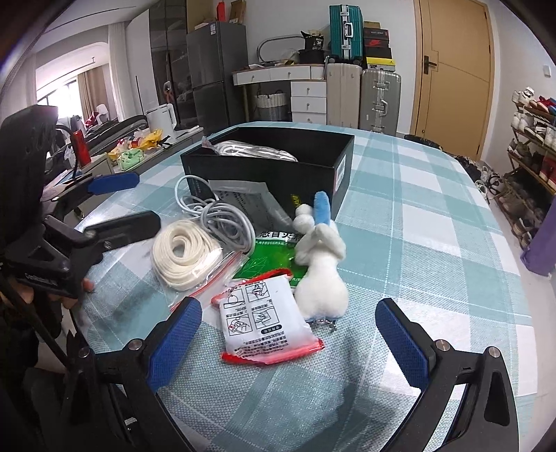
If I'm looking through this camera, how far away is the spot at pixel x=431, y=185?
about 11.6 inches

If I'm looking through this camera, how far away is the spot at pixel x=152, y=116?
about 33.5 inches

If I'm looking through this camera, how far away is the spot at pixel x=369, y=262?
about 7.2 inches

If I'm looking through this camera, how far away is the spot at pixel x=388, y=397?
about 3.8 inches

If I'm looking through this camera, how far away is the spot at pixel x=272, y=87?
about 76.8 inches

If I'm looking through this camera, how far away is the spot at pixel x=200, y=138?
about 42.4 inches

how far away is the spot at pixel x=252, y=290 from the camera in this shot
about 5.4 inches

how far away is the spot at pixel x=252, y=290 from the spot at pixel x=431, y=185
about 13.2 inches

